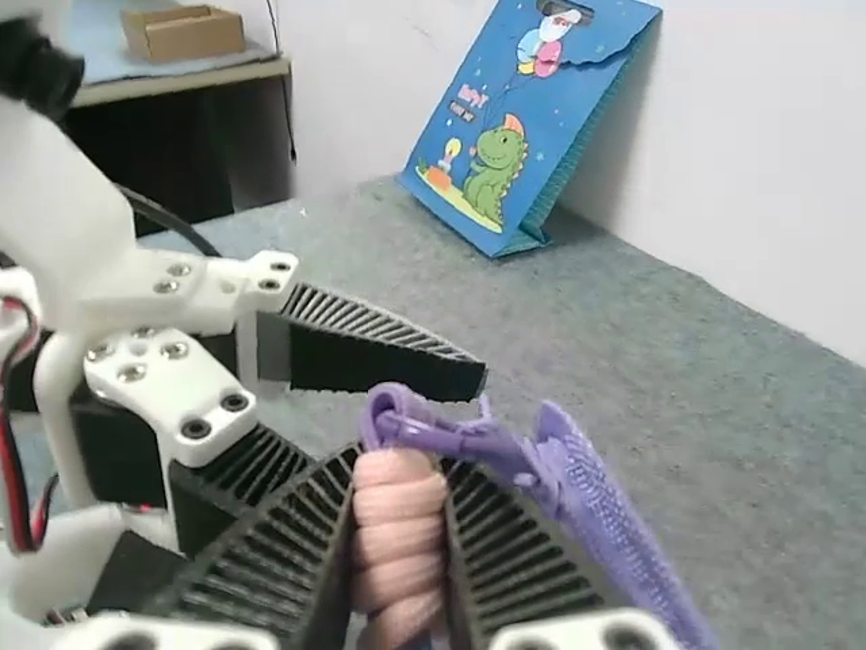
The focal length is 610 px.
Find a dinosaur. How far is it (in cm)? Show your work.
Location: (497, 167)
Edge pixels: (479, 213), (513, 115)
Size in the image = sqrt((513 - 479)^2 + (213 - 115)^2) = 104 px
True size: about 10.3 cm
Depth = focal length * true size / size in the image = 610 * 10.3 / 104 = 60.4 cm
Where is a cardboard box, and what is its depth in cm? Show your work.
Location: (183, 30)
Edge pixels: (126, 39), (242, 27)
Size in the image = sqrt((242 - 126)^2 + (39 - 27)^2) = 117 px
True size: about 22.4 cm
Depth = focal length * true size / size in the image = 610 * 22.4 / 117 = 116.8 cm
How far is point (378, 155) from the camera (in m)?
0.997
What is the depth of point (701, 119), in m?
0.536
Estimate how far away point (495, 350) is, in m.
0.501
